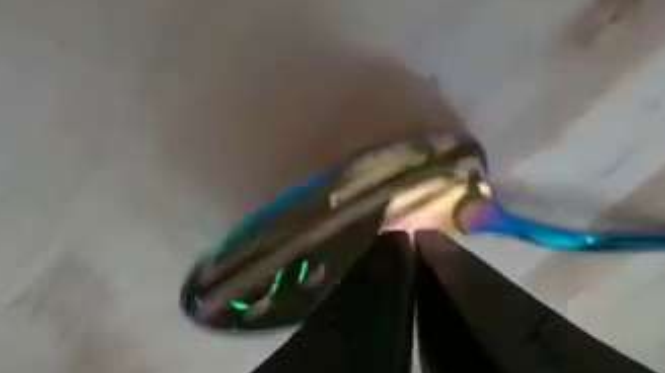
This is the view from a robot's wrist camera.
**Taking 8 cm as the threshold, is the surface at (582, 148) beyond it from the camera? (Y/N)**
Y.

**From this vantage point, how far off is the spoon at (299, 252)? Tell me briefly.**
10.8 cm, roughly.

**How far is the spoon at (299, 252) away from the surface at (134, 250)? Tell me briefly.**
About 2.7 cm.

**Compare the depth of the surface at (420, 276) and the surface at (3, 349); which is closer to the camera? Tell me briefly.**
Closer: the surface at (420, 276)

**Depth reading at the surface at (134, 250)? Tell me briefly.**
The depth is 11.0 cm.

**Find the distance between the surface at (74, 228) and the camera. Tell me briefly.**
The camera is 10.2 cm from the surface at (74, 228).

